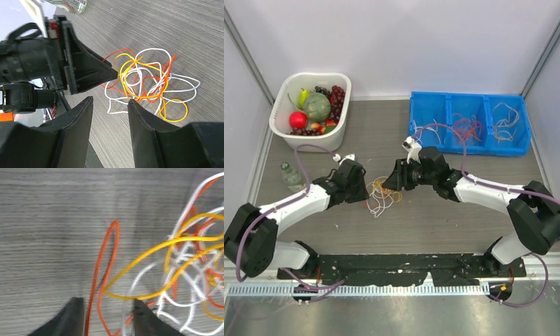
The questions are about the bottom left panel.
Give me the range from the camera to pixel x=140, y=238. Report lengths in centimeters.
Pixel x=140, y=238 sits about 18.1 centimeters away.
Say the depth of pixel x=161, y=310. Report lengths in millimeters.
Its depth is about 203 millimeters.
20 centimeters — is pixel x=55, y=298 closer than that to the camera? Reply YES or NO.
YES
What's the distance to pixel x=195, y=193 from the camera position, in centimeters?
Depth: 17.9 centimeters.
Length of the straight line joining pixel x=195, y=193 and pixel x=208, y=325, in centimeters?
Close to 11.7 centimeters.
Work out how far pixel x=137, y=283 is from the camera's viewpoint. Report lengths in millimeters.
Estimated at 190 millimeters.
